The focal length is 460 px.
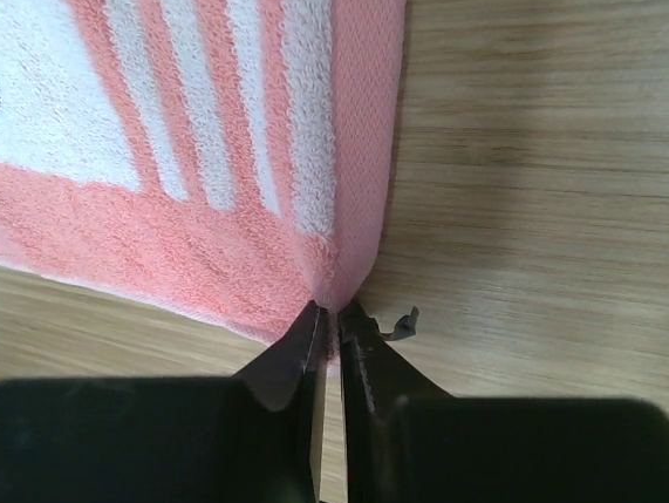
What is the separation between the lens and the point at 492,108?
0.317 ft

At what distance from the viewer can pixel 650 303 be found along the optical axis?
0.108 meters

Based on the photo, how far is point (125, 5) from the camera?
113 millimetres

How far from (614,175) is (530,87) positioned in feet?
0.085

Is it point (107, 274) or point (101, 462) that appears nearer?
point (101, 462)

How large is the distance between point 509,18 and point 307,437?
0.288 feet

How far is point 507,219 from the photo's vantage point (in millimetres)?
110

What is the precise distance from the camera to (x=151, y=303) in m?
0.186

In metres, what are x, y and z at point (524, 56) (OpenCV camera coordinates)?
(0.037, -0.038, 0.089)

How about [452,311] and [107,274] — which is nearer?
[452,311]

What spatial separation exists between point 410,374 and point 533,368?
6.8 cm

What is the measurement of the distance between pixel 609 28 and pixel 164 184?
0.399 feet

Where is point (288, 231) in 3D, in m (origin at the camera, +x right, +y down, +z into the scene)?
(-0.013, -0.006, 0.134)

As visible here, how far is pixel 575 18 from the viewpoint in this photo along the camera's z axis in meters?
0.082

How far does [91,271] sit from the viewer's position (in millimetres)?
190

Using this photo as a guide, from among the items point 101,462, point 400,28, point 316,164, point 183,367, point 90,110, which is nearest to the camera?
point 101,462

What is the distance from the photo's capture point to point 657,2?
0.077 metres

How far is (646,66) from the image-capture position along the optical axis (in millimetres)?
82

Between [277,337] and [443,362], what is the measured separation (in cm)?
5.9

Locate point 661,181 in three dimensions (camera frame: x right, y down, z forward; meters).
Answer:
(0.067, -0.014, 0.092)

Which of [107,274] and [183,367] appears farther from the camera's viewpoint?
[183,367]

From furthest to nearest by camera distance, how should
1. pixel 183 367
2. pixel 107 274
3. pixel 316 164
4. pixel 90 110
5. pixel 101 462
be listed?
pixel 183 367
pixel 107 274
pixel 90 110
pixel 316 164
pixel 101 462

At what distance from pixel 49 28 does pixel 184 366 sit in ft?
0.475
